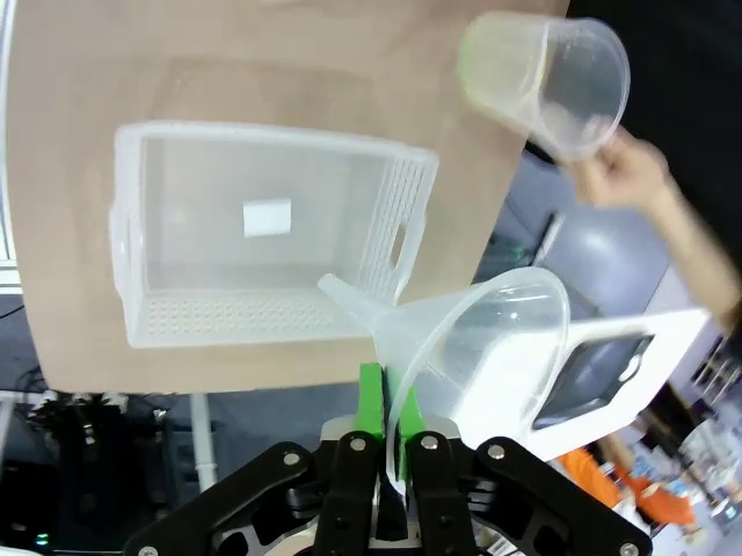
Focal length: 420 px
Q: The arm nudges the small white label at 263,217 directly toward the funnel at 478,350. In which image direction does the small white label at 263,217 move, left or right? Return JSON.
A: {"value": "right"}
Q: In a camera coordinate system whose z axis points into the scene, would the small white label at 263,217 sit at a higher z than the funnel at 478,350? Return JSON.
A: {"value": "yes"}
Q: If a box is put right beside the funnel at 478,350 on its right-hand side in the picture, is it horizontally closer to the small white label at 263,217 than the funnel at 478,350 is? Return JSON.
A: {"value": "no"}
Q: Starting from the middle of the photo, should the arm slide left or right to avoid the white basket at 230,219? Return JSON.
A: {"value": "right"}
Q: Leaving out the nearer of the funnel at 478,350 and the small white label at 263,217 to the camera, is the funnel at 478,350 the one left? Return JSON.
A: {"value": "no"}
